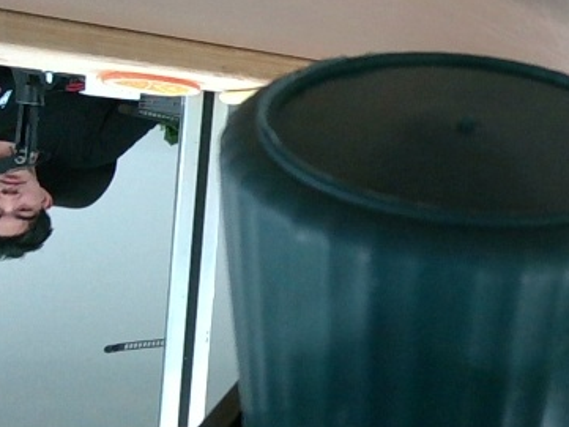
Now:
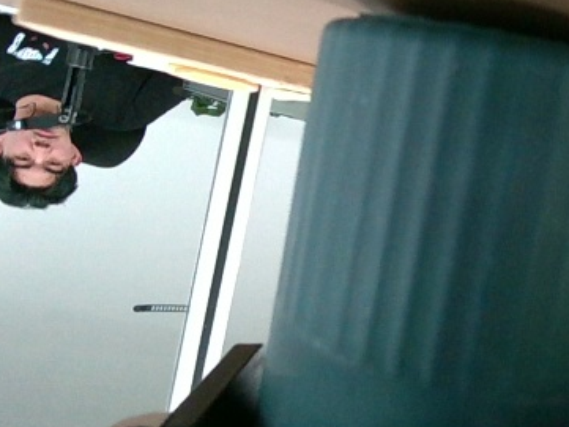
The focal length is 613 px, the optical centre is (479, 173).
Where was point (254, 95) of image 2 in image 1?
[207, 107]
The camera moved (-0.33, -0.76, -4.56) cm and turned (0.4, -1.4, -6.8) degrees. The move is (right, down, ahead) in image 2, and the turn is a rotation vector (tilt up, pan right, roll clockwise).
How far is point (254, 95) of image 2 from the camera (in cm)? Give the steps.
Same point in image 1: (207, 107)
Lens distortion: small
Without the rotation = (207, 107) rotated by (-0.4, 1.4, 6.8) degrees = (234, 81)
Shift in x = 234 - 254 = -20 px
Pixels from centre = 234 - 479 = -245 px
Depth = (focal length * move right - pixels from centre * move ahead) / shift = (613 * (-0.33) - (-245) * (-4.56)) / (-20) = (-202.29 - 1117.2) / (-20) = -1319.49 / (-20) = 66.0 cm
